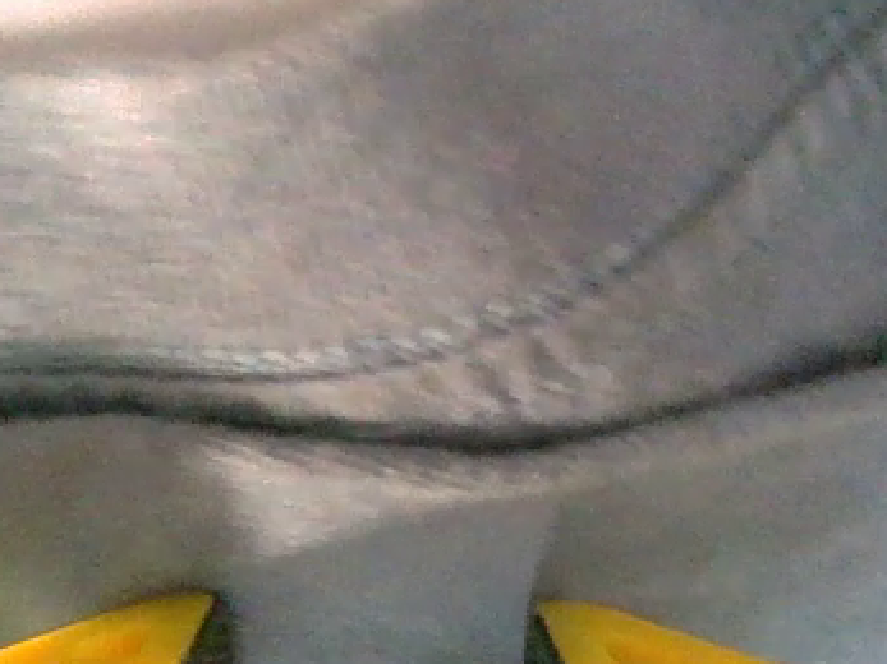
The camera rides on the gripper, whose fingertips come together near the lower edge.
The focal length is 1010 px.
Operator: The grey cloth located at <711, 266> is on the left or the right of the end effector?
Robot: right
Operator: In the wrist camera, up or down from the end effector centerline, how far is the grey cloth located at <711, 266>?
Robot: up by 0.035 m
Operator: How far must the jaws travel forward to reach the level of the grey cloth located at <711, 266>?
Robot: 0.009 m
